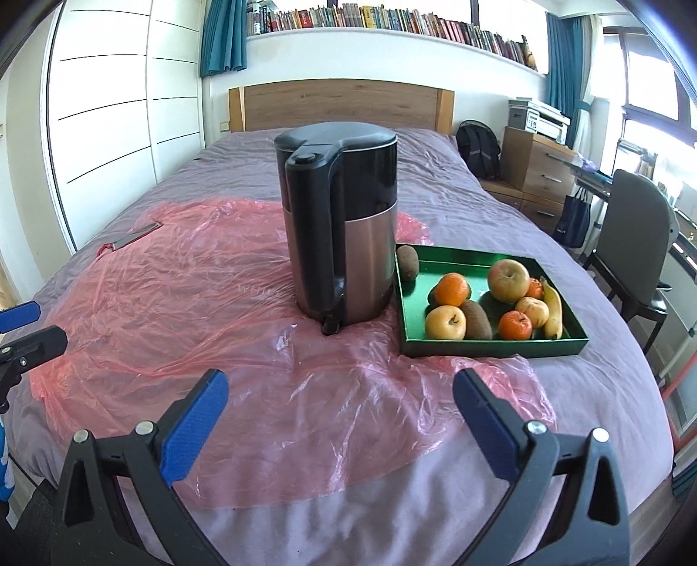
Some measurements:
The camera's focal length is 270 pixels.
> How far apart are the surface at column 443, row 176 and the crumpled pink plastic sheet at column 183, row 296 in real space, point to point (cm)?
107.5 centimeters.
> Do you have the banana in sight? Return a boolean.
True
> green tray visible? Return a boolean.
True
